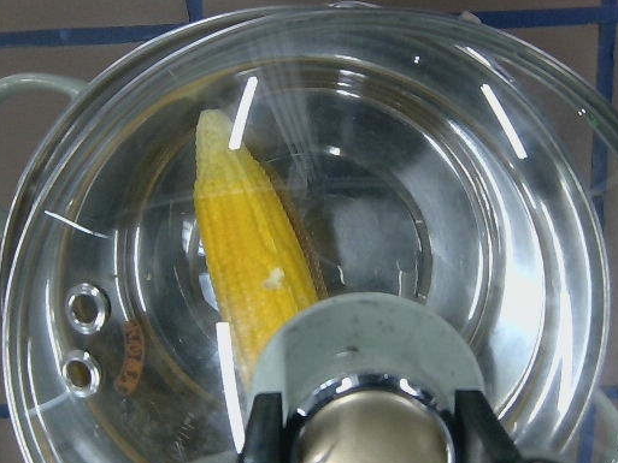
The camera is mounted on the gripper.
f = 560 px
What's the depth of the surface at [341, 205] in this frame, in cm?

28.1 centimeters or so.

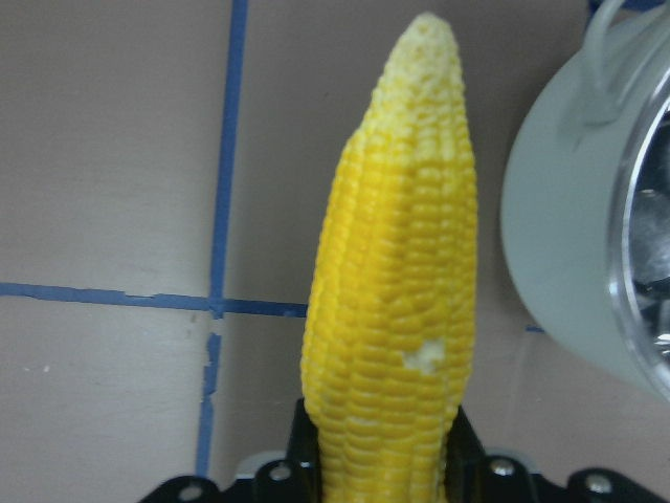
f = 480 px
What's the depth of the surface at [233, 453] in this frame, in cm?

37.6 centimeters or so.

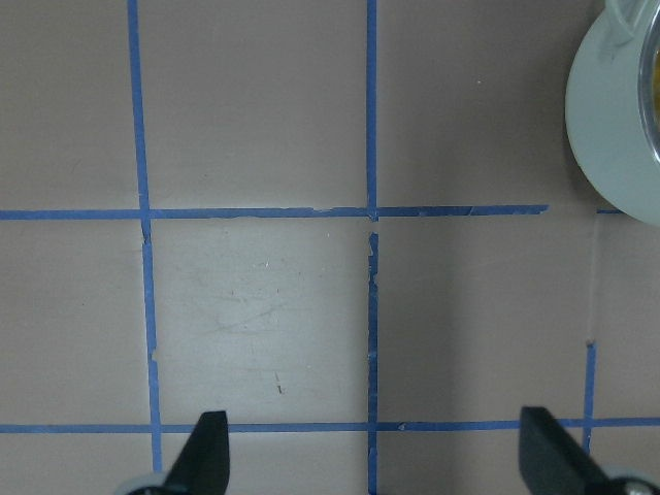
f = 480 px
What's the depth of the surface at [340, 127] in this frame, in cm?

49.0 centimeters or so.

